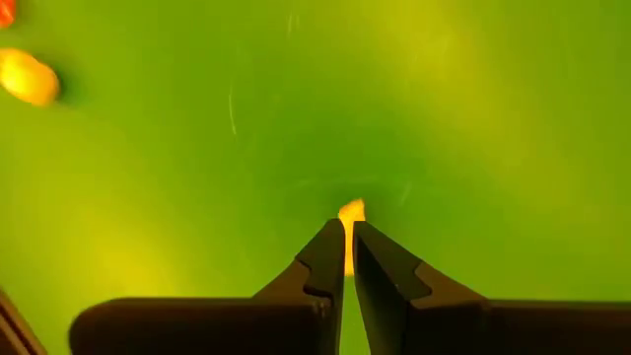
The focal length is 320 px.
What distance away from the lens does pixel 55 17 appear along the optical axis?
6.67 inches

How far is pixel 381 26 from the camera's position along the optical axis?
0.443ft

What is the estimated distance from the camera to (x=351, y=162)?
0.473ft

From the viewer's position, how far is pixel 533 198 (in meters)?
0.13

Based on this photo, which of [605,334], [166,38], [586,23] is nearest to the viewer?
[605,334]

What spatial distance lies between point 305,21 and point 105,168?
0.13 metres

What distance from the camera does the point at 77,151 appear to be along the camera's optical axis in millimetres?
177

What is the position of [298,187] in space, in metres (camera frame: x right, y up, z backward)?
(-0.010, -0.004, -0.151)

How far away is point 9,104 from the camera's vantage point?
0.598 feet

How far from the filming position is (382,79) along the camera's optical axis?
137 mm

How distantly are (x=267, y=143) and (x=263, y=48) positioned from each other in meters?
0.04

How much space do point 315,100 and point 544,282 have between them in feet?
0.41

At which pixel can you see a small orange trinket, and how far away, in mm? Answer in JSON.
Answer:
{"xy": [351, 211], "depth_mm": 144}

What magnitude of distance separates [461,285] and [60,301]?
23.3 cm

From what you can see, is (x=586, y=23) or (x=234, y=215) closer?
(x=586, y=23)

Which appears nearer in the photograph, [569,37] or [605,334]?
[605,334]

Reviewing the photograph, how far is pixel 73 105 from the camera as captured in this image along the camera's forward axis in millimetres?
174

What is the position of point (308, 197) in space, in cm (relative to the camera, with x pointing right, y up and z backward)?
(-0.5, -0.9, -15.0)
